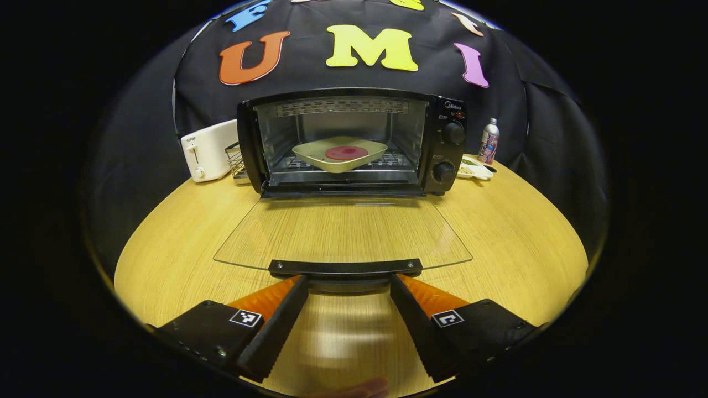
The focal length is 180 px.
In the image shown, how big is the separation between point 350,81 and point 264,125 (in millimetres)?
489

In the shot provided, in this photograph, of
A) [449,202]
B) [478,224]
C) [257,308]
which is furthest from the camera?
[449,202]

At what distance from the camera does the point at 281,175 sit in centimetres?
28.5

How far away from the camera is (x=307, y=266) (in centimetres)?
15.0

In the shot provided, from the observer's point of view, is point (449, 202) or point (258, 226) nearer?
point (258, 226)

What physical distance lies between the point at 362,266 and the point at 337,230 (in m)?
0.094

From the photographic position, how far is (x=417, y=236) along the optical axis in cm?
22.5

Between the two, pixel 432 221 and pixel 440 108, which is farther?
pixel 432 221

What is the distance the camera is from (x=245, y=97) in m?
0.481

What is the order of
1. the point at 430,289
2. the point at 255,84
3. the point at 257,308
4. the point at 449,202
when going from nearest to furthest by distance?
the point at 257,308
the point at 430,289
the point at 449,202
the point at 255,84

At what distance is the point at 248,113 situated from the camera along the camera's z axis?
0.187 metres

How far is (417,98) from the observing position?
190 millimetres

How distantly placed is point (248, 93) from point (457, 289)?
2.813 ft

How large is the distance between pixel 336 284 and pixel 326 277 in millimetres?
13

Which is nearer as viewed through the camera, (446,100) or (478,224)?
(446,100)

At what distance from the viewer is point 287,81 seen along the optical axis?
1.587 ft

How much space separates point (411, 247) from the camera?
0.683 ft

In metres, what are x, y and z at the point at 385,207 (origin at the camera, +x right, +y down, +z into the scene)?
(0.055, 0.010, 0.284)

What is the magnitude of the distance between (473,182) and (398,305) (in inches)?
15.64

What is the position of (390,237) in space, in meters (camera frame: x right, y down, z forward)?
(0.051, 0.054, 0.225)

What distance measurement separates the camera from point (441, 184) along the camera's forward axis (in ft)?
0.906

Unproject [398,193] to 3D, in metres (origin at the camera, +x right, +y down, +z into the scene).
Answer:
(0.074, -0.015, 0.275)

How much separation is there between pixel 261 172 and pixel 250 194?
0.093 m
